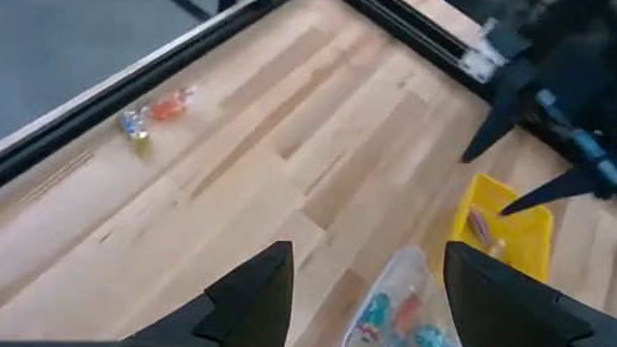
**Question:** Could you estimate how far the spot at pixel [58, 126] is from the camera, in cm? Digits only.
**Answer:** 44.3

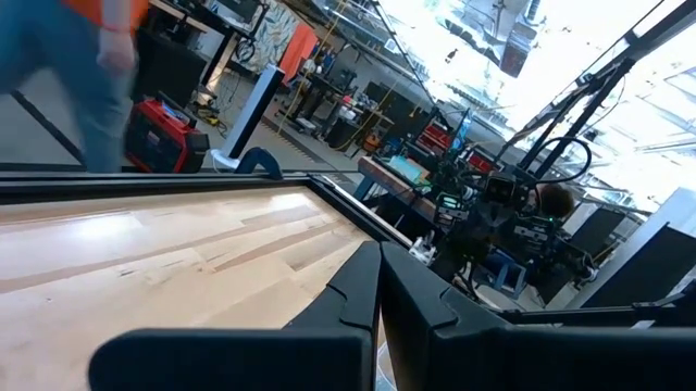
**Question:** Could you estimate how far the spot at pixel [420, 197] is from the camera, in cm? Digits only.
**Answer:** 177.4

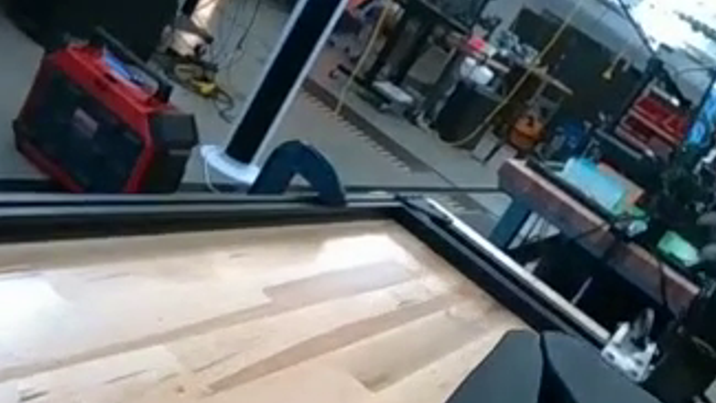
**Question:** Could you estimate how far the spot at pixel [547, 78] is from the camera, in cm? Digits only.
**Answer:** 502.9

